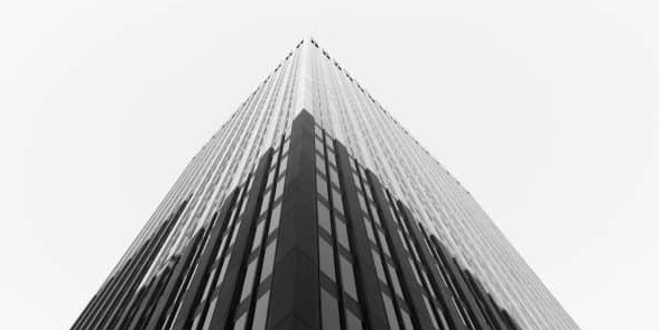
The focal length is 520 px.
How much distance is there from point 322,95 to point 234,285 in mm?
40384

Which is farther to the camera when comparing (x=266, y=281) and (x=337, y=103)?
(x=337, y=103)

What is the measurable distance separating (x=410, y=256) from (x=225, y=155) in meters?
35.9

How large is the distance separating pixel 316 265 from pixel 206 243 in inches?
604

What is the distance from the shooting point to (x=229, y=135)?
259ft

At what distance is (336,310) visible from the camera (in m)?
18.4

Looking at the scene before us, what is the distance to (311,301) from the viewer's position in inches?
682

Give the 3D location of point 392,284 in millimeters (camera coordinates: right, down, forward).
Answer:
(3028, 5725, 25187)

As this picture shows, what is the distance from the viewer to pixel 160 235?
55.7m

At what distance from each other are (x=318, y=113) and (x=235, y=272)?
1017 inches

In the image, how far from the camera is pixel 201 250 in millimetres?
33491

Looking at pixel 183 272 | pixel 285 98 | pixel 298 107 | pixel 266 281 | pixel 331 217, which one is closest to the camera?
pixel 266 281

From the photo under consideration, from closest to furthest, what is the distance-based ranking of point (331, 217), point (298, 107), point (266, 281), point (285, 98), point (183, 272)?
point (266, 281), point (331, 217), point (183, 272), point (298, 107), point (285, 98)

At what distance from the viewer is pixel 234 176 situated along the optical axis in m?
43.2

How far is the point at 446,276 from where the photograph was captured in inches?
1507

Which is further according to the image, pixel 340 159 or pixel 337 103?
pixel 337 103

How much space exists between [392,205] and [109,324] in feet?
79.2

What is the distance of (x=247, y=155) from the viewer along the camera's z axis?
1808 inches

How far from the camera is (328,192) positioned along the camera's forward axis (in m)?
29.5

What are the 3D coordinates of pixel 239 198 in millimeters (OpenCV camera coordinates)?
(-6076, 2214, 34823)

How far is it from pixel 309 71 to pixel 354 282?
5257cm

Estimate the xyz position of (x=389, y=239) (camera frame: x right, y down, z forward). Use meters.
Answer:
(3.62, 4.51, 31.76)

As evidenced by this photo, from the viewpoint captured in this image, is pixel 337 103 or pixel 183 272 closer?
pixel 183 272
